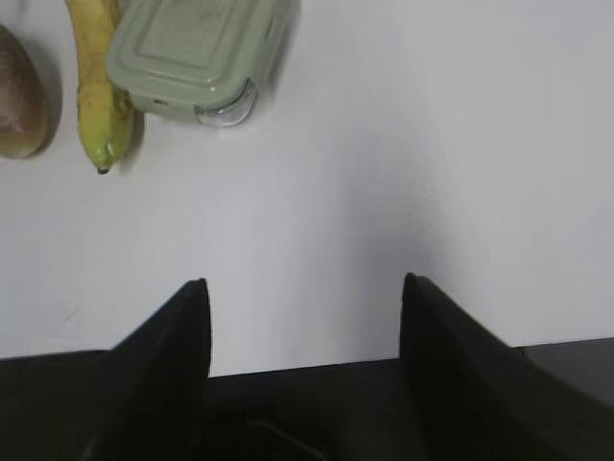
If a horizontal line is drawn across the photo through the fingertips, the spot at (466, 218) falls above it.
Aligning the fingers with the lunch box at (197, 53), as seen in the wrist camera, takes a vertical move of 4.0cm up.
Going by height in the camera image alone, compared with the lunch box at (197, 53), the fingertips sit lower.
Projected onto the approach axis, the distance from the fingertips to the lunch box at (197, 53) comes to 22.4cm.
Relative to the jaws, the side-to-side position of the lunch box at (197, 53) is 6.5cm left.
